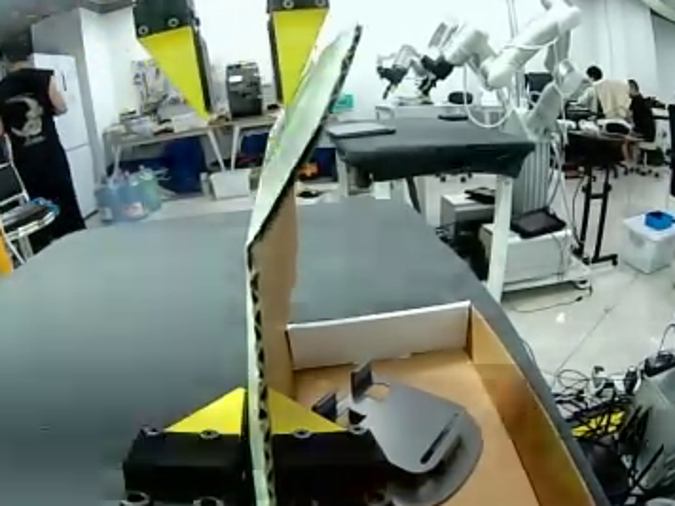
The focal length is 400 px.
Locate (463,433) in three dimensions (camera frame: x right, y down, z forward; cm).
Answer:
(7.4, 9.9, 20.1)

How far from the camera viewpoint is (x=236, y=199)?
3.925 m

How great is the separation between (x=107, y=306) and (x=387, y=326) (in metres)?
0.316

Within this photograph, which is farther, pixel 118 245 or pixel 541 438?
pixel 118 245

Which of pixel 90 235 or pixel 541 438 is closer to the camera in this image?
pixel 541 438

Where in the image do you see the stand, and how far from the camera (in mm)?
(408,429), 200 mm

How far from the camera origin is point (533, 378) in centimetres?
26.3

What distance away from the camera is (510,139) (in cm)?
138.7

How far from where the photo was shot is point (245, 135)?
14.242 ft

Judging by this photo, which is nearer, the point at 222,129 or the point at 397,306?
the point at 397,306

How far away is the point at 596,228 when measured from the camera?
2.398 m

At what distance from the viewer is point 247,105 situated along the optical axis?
13.806 feet

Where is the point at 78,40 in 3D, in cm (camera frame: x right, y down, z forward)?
(-293.9, -258.1, 353.0)

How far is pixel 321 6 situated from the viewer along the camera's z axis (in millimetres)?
128

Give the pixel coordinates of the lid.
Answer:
(266, 296)

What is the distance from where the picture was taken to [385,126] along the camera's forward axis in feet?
6.043

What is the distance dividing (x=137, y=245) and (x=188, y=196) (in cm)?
402.0

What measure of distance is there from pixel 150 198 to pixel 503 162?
3.332m

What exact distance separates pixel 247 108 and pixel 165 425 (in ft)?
14.570
